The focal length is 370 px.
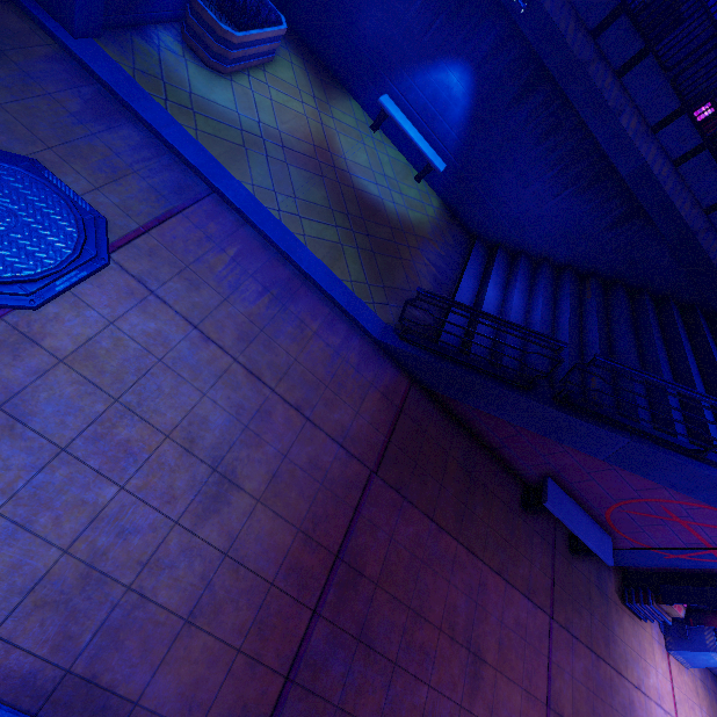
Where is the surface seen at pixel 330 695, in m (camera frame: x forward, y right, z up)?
(4.45, -0.35, -4.08)

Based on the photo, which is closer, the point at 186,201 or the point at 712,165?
the point at 186,201

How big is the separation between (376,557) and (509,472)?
13.9ft

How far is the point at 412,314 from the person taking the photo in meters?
8.24

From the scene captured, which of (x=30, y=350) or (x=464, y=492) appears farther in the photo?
(x=464, y=492)

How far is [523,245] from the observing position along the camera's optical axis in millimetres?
11366

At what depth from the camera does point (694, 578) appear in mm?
8488

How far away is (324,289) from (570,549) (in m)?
8.14

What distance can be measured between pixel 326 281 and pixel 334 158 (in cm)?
370

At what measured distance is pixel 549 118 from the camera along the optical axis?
30.0 feet

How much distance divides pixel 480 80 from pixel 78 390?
10.7 metres

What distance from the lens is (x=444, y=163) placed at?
10.7 m

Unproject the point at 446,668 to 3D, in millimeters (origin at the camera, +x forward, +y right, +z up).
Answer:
(5522, 1308, -4649)

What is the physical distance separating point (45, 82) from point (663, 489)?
39.9ft

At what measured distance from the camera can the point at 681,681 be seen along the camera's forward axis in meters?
9.36

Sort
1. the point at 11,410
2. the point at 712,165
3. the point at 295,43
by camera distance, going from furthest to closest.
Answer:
the point at 295,43
the point at 712,165
the point at 11,410

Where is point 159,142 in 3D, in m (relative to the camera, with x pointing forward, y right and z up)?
(6.04, -3.23, 3.51)

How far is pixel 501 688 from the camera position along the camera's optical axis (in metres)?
5.99

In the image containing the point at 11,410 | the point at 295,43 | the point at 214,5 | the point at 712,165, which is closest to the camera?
the point at 11,410

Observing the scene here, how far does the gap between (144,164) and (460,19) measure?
789 centimetres

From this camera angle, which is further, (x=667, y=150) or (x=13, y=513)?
(x=667, y=150)

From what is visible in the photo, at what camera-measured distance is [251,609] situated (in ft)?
14.1

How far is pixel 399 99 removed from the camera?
1005cm
